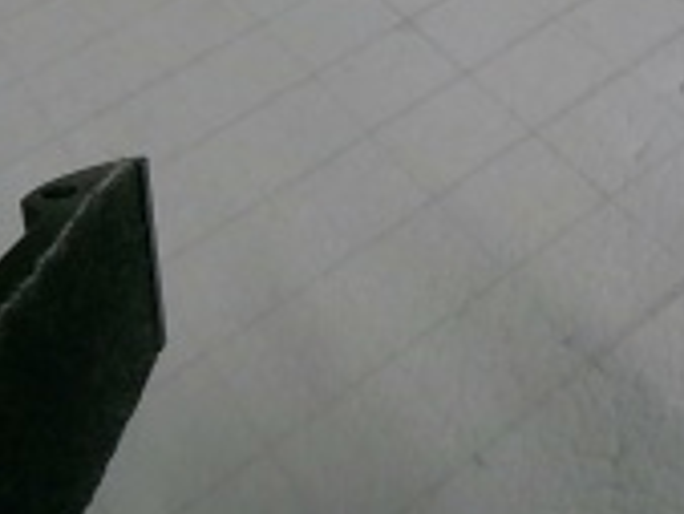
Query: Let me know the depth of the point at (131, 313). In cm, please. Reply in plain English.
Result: Roughly 9.8 cm.
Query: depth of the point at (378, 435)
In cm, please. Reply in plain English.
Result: Approximately 13.5 cm.
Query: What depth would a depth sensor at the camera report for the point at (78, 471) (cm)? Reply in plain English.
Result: Maybe 8.3 cm.
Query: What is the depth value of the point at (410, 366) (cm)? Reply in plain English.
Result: About 14.0 cm from the camera.
